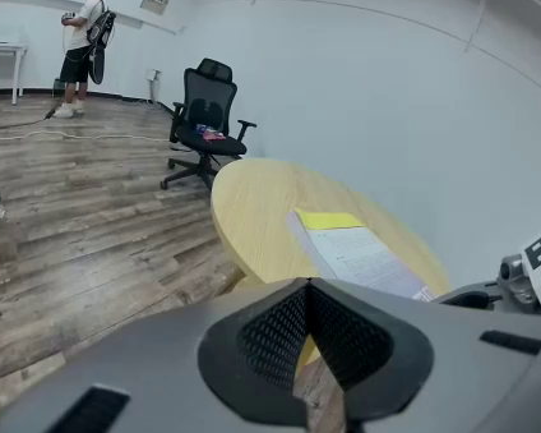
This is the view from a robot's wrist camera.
| measured depth of the point at (281, 9) | 5.1 feet |
| measured depth of the book seen at (351, 247) | 1.0 feet |
| measured depth of the table seen at (254, 216) | 1.0 feet |
| measured depth of the point at (297, 219) | 1.0 feet |
